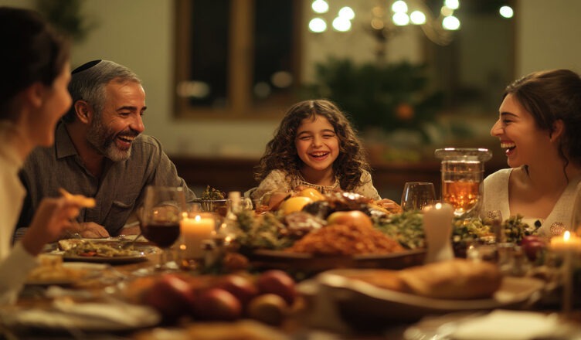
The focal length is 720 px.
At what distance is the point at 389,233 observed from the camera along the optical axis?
187cm

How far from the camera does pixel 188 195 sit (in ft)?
9.90

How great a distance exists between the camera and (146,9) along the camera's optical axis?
309 inches

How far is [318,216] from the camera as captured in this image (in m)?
2.03

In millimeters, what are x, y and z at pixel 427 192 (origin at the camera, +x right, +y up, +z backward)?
(446, -72, -2338)

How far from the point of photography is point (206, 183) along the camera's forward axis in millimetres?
7367

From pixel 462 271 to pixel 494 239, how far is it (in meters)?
0.84

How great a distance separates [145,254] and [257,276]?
24.1 inches

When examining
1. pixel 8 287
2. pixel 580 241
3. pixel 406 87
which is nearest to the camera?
pixel 8 287

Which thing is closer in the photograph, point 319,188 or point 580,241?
point 580,241

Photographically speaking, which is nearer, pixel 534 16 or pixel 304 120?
pixel 304 120

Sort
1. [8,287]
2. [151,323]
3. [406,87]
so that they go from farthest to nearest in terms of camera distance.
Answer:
[406,87] > [8,287] > [151,323]

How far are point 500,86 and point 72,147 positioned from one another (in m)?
5.61

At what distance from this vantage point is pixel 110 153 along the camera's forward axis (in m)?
3.03

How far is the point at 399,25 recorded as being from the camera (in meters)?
6.00

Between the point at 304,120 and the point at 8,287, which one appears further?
the point at 304,120

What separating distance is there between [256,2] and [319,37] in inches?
46.6

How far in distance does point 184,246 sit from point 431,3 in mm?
6455

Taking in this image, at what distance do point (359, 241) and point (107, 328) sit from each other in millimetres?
668

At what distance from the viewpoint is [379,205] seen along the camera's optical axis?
8.16 ft

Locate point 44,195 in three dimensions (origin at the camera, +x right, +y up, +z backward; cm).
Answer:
(-100, -10, -292)

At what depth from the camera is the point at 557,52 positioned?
7.18m

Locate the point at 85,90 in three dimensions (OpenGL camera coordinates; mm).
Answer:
(-876, 338, -3072)
